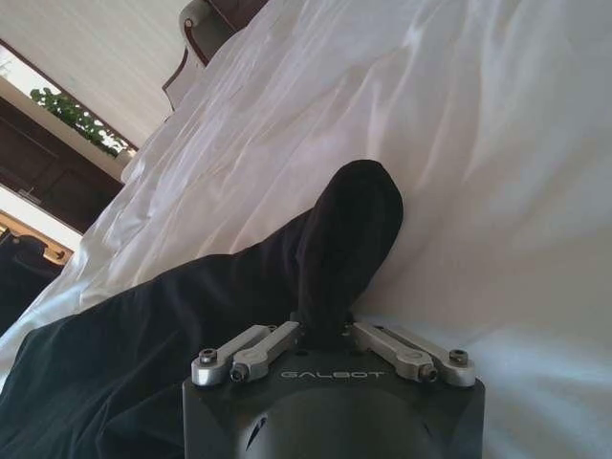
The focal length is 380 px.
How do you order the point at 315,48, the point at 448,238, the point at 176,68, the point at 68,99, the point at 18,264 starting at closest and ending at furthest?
1. the point at 448,238
2. the point at 315,48
3. the point at 18,264
4. the point at 176,68
5. the point at 68,99

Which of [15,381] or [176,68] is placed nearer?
[15,381]

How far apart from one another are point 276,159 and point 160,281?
165 mm

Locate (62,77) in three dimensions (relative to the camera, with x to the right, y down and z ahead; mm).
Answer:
(-2520, -1629, 3909)

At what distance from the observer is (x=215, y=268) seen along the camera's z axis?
0.985 ft

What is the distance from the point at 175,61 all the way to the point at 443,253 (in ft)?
13.29

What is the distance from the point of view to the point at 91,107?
4130mm

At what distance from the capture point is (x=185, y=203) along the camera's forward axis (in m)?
0.48

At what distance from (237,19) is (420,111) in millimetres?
3037

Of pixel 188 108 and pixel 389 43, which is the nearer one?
pixel 389 43

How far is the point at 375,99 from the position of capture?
1.045 feet

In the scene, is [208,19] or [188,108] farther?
[208,19]

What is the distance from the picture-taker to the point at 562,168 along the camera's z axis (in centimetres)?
15.6

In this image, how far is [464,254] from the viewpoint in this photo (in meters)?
0.17

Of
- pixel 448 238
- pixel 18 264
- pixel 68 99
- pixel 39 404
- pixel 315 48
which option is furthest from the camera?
pixel 68 99

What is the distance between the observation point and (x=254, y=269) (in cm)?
26.8

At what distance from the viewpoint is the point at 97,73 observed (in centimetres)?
382.3

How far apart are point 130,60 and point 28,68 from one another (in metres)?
1.24

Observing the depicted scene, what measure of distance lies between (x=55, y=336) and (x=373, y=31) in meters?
0.51

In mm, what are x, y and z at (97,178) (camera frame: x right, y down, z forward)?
(-2630, -695, 4783)

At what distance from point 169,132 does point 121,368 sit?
2.709ft

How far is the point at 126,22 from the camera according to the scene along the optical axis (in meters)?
3.42

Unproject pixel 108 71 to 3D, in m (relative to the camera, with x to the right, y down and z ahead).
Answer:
(-1.972, -1.646, 3.789)
